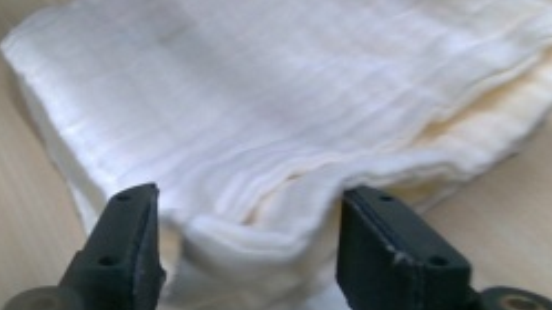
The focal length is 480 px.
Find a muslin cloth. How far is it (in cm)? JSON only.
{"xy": [307, 63], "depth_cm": 15.5}
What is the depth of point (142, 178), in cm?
13.1
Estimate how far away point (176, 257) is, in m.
0.105
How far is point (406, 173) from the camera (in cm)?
10.4
